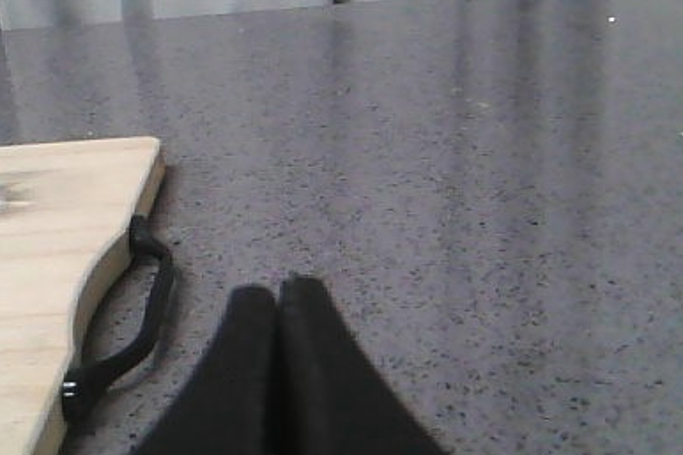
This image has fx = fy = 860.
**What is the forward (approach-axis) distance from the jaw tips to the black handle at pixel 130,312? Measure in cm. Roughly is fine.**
17

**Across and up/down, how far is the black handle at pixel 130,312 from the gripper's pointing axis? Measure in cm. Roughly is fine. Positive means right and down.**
(-6, 11)

